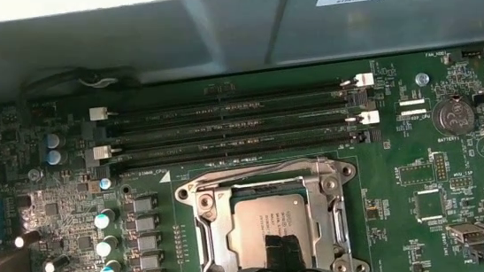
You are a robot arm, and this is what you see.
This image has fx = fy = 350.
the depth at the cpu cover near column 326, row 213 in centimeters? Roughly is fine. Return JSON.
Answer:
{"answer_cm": 19}
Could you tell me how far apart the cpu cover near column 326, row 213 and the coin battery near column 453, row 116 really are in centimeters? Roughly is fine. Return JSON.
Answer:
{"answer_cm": 9}
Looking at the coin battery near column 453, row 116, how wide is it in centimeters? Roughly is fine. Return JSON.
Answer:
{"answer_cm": 2}
